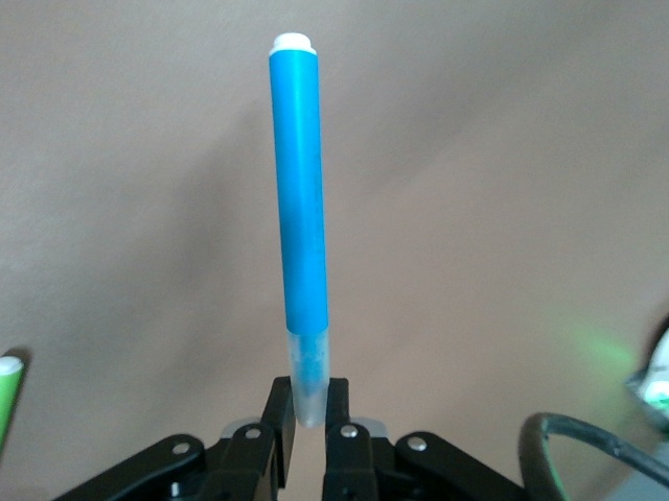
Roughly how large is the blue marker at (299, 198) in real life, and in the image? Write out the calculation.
Actual span ≈ 13.2 cm
Endpoints: (292, 33), (309, 426)
Span in pixels = √((309 − 292)² + (426 − 33)²) = 393 px
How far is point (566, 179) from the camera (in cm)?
35.4
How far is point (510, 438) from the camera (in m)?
0.464
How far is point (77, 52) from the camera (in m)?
0.219
